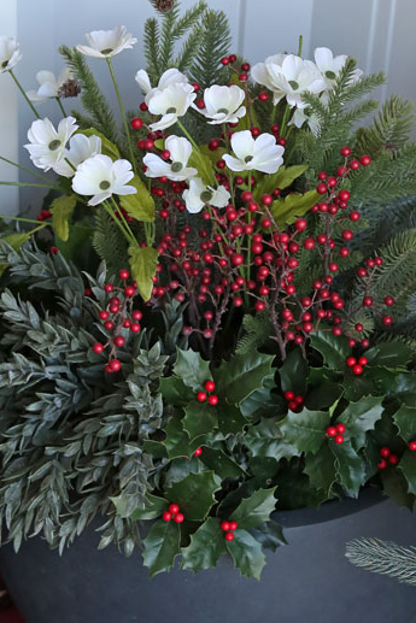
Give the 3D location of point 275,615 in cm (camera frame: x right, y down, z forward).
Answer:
(7, 33, 126)

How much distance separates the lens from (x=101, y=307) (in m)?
1.19

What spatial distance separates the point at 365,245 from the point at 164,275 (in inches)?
10.4

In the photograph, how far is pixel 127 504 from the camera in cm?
113

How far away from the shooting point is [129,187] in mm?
1148

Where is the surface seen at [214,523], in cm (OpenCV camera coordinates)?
(1, 21, 116)

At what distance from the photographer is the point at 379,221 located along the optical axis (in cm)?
135

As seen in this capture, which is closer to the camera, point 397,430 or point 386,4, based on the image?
point 397,430

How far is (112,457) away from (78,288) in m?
0.20

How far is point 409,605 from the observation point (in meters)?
1.40

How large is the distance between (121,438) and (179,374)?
93 mm

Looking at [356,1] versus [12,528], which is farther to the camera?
[356,1]

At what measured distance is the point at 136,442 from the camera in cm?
118

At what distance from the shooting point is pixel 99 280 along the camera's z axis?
118cm

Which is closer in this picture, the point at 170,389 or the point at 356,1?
the point at 170,389

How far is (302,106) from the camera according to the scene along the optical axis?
1230 millimetres

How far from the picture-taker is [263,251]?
1.24 meters

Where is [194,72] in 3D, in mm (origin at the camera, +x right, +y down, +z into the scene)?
(-16, -291, 1362)

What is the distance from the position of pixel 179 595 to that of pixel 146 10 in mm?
834

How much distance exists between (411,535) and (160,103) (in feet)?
1.92
